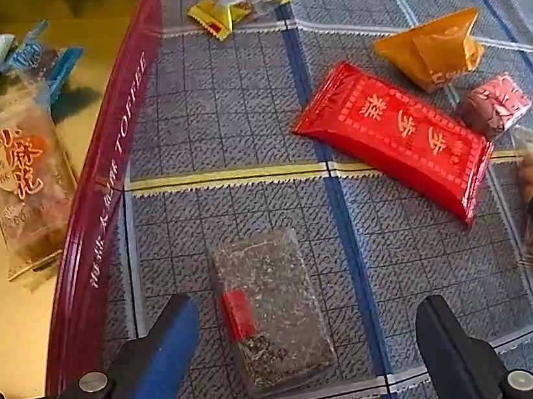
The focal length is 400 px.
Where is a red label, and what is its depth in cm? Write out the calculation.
Pixel: (237, 309)
Edge pixels: (232, 289), (244, 339)
Apparent size = sqrt((244 - 232)^2 + (339 - 289)^2) = 51 px
True size ≈ 2.3 cm
Depth = focal length * true size / apparent size = 400 * 2.3 / 51 = 18.0 cm
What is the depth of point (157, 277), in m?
0.168
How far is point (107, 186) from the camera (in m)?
0.153
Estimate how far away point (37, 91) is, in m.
0.176
